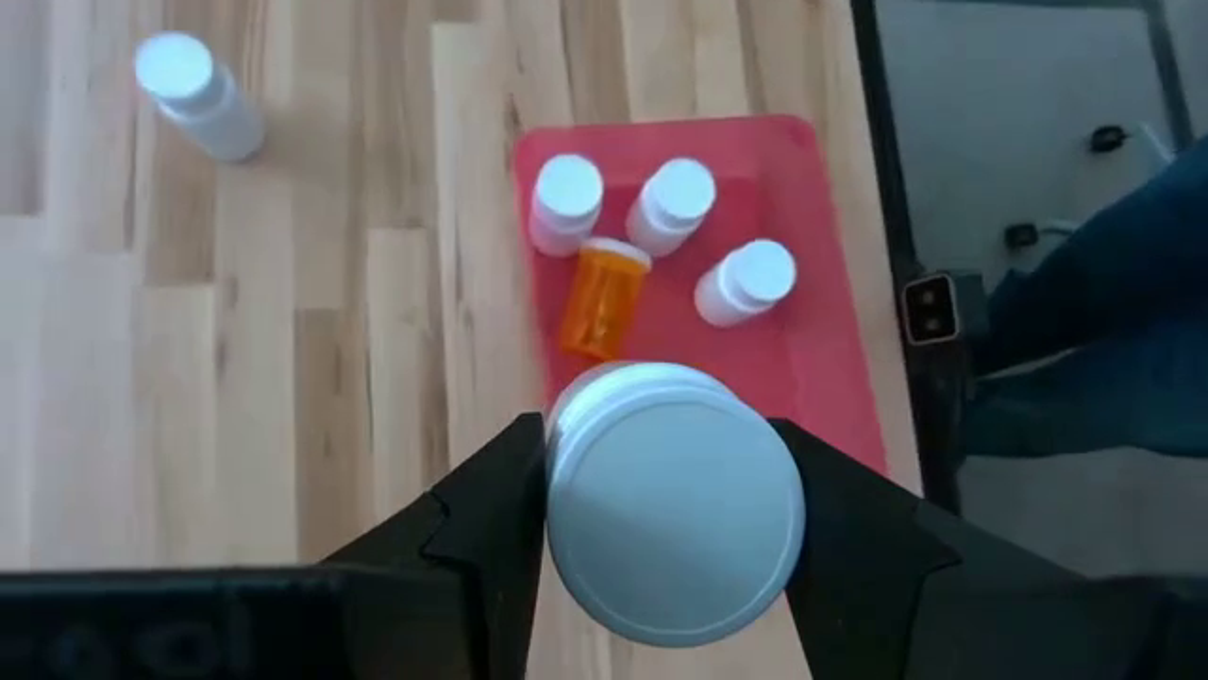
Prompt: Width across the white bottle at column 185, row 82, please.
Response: 4.1cm

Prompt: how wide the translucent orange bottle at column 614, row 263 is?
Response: 4.0cm

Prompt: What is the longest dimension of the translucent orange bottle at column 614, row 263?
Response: 6.8cm

